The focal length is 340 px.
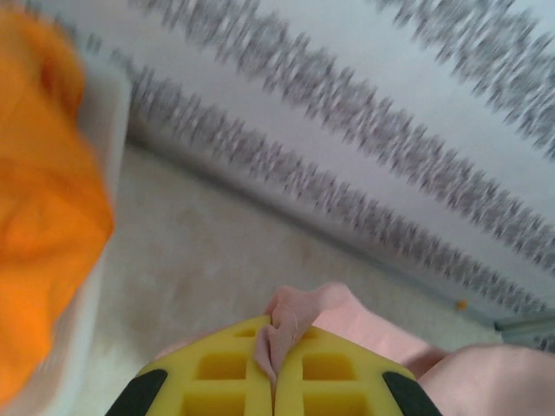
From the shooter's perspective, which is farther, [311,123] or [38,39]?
[311,123]

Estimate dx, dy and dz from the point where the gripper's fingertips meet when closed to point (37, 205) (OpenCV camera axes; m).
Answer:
(-0.150, -0.037, 0.122)

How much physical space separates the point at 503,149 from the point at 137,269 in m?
0.458

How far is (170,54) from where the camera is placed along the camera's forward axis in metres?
0.364

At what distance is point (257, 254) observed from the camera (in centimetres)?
48.4

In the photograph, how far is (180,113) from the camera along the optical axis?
0.425 metres

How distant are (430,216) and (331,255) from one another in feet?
0.546

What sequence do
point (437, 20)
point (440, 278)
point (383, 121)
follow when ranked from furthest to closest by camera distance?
point (440, 278)
point (383, 121)
point (437, 20)

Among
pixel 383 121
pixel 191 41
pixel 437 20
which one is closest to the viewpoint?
pixel 437 20

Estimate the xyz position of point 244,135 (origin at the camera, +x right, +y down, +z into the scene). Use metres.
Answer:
(-0.036, -0.098, 0.443)

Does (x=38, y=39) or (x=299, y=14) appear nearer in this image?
(x=38, y=39)

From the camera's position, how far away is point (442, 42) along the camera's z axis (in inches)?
12.74

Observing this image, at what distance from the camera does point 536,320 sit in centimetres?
74.1

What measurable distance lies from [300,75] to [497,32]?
0.614 ft

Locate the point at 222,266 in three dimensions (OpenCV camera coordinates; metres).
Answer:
(-0.064, 0.072, 0.443)

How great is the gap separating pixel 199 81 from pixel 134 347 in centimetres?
29.5

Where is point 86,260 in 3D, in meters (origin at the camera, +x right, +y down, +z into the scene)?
(-0.130, 0.035, 0.238)

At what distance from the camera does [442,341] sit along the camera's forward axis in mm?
626

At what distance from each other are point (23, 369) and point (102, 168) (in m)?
0.161

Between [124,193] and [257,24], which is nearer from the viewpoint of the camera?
[257,24]

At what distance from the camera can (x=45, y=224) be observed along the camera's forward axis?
0.219 metres

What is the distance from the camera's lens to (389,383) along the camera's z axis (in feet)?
0.197

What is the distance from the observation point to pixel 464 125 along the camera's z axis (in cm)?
39.4

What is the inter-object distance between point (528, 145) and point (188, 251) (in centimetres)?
43.2

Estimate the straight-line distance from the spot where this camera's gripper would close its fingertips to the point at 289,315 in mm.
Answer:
12

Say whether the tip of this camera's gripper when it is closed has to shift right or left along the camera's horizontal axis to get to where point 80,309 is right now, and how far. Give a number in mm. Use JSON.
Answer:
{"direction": "left", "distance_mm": 138}

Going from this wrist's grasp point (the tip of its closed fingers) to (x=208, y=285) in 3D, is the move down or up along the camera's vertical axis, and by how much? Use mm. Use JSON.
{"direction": "down", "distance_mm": 58}
